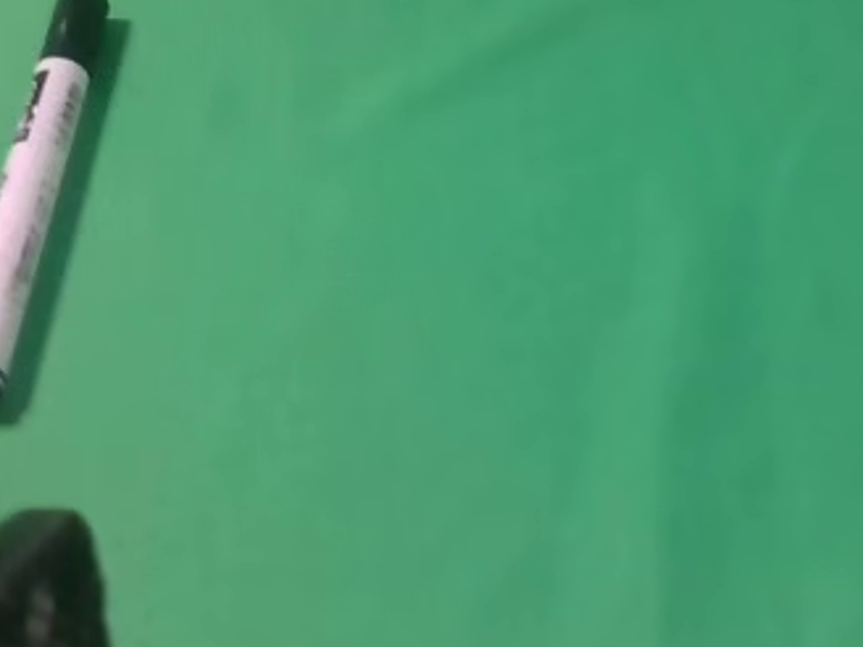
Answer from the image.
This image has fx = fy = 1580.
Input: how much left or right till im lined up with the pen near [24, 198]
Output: I'd say 17.7 cm left.
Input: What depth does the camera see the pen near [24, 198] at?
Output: About 43.8 cm.
